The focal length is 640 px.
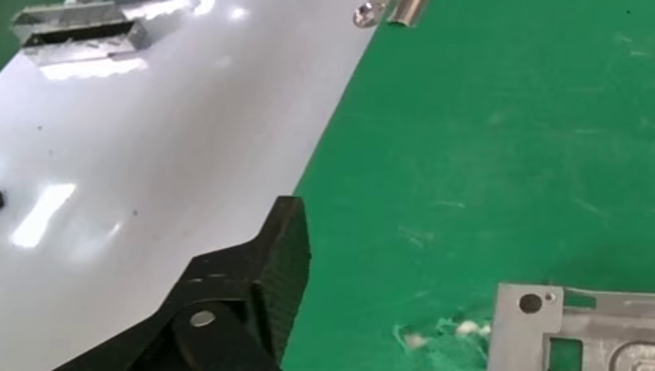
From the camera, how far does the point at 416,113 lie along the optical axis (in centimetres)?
35.4

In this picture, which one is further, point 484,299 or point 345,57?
point 345,57

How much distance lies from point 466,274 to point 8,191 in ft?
1.71

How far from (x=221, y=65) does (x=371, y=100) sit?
352 millimetres

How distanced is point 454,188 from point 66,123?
1.671ft

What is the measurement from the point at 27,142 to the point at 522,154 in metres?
0.56

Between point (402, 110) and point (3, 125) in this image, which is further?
point (3, 125)

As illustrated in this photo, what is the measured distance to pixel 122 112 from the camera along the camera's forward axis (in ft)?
2.26

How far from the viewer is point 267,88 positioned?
643 millimetres

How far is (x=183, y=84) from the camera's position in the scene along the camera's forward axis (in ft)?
2.26

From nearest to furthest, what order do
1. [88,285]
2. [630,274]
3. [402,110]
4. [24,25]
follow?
[630,274], [402,110], [88,285], [24,25]

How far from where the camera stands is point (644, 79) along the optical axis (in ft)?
1.02

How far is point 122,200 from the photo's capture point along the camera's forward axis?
1.985 ft

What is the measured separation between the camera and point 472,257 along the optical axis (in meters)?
0.29

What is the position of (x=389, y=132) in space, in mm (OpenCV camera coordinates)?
(35, -29, 353)

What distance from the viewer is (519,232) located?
0.29 m

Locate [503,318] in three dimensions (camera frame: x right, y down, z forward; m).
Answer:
(0.072, 0.055, 0.255)

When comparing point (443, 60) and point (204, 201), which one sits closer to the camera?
point (443, 60)

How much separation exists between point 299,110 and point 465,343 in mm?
379

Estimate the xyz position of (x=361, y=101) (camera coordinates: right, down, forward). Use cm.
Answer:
(2.1, -4.9, 37.5)

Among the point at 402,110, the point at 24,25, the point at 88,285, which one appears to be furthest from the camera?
the point at 24,25

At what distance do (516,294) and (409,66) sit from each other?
0.17m

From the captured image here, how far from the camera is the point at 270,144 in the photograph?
1.944 feet
